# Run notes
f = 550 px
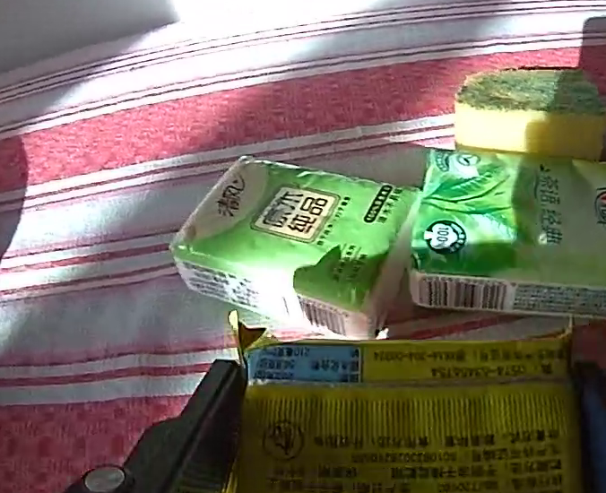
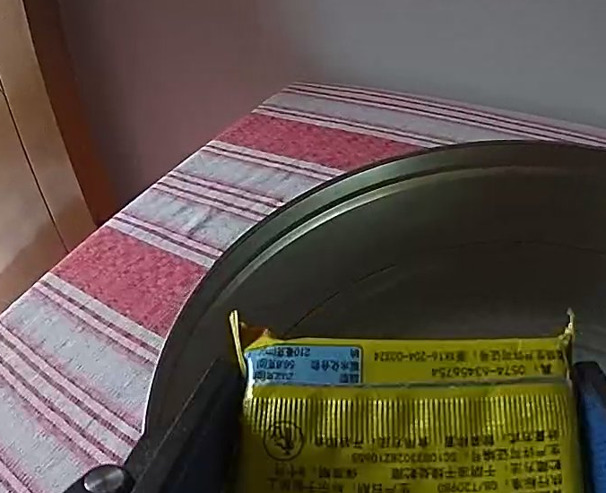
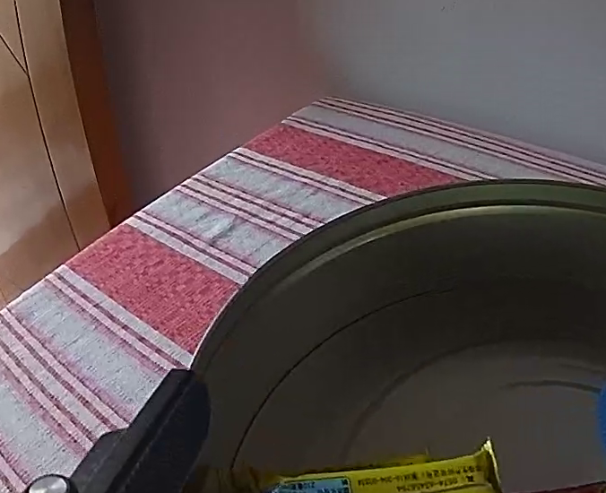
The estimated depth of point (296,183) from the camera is 15.4 inches.
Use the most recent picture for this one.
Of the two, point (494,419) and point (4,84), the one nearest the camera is point (494,419).
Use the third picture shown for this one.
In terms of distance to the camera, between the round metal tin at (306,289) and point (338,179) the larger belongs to point (338,179).
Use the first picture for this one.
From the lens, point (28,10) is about 13.5 inches away.
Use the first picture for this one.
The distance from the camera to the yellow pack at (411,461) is 3.7 inches.
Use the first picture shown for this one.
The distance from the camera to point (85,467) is 5.9 inches.
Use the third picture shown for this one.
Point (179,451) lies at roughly 3.9 inches from the camera.
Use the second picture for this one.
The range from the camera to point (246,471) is 3.9 inches.
